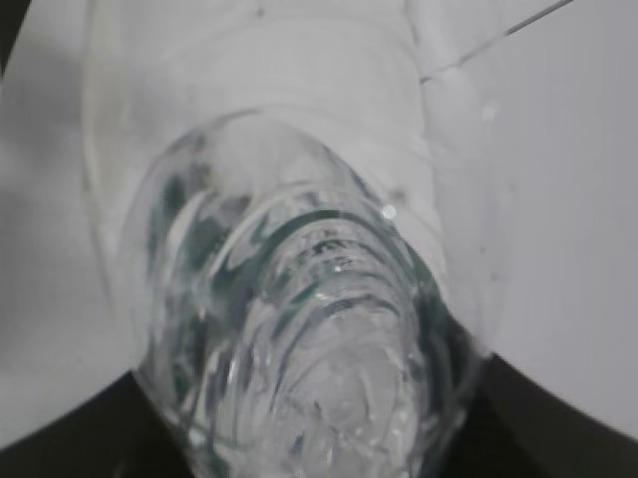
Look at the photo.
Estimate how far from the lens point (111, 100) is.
It's 27.5 centimeters away.

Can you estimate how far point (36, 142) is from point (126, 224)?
Around 5.6 centimeters, point to point.

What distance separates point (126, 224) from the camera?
Its depth is about 25.5 centimeters.

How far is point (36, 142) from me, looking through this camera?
It's roughly 23.2 centimeters from the lens.

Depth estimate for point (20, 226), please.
21.5 centimeters from the camera.

